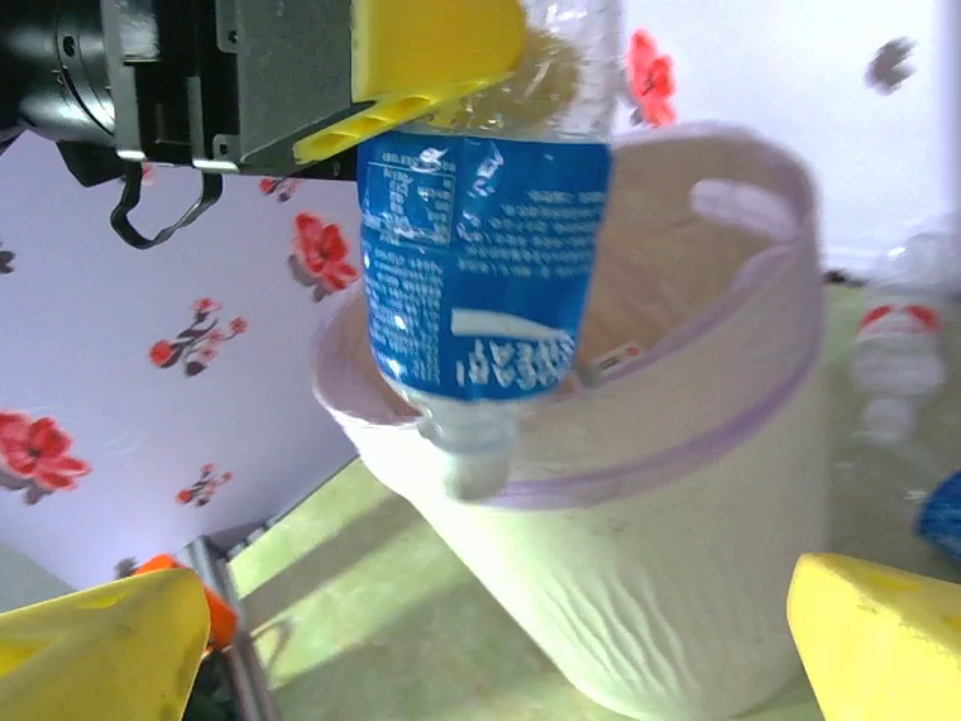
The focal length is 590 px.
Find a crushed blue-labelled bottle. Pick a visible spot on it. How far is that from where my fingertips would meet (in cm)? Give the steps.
Where the fingertips would meet: at (495, 590), depth ≈ 9.3 cm
Crushed blue-labelled bottle: at (482, 226), depth ≈ 14.2 cm
Forward = object depth - fingertip depth = 14.2 - 9.3 = 4.9 cm
Right of the fingertips ≈ -0.2 cm
Down from the fingertips ≈ -6.9 cm
Total distance = √(forward² + right² + down²) = √(4.9² + (-0.2)² + (-6.9)²) = 8.5 cm
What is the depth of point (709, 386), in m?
0.21
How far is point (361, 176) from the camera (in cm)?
15.6
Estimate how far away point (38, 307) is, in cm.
61.6
